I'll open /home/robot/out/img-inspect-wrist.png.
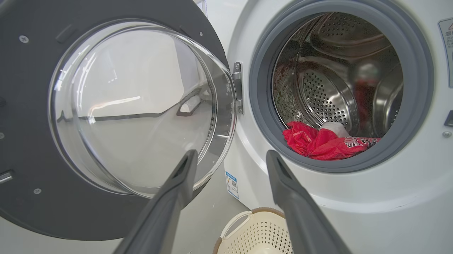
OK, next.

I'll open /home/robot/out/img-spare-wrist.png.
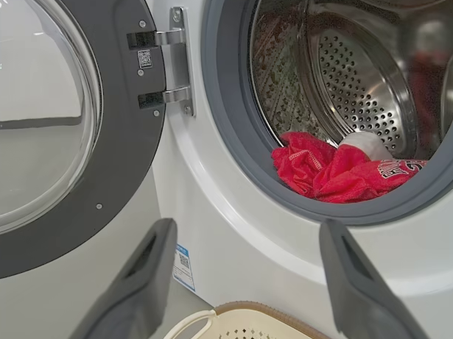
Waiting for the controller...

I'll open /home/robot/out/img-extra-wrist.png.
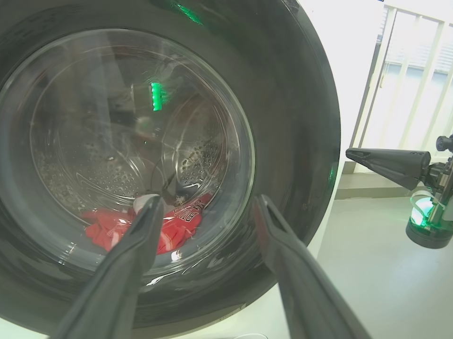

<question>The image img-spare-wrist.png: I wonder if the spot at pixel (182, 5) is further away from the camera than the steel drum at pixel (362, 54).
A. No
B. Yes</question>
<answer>A. No</answer>
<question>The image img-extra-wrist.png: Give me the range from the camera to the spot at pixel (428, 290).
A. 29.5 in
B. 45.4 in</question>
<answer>A. 29.5 in</answer>
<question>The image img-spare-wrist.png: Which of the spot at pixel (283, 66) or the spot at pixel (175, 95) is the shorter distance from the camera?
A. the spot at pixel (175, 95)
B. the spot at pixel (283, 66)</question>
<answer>A. the spot at pixel (175, 95)</answer>
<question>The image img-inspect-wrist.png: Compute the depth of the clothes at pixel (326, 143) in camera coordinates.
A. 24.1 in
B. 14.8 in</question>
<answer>B. 14.8 in</answer>
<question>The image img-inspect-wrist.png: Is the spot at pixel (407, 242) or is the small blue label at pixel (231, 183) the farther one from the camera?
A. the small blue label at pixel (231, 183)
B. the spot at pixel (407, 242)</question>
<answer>A. the small blue label at pixel (231, 183)</answer>
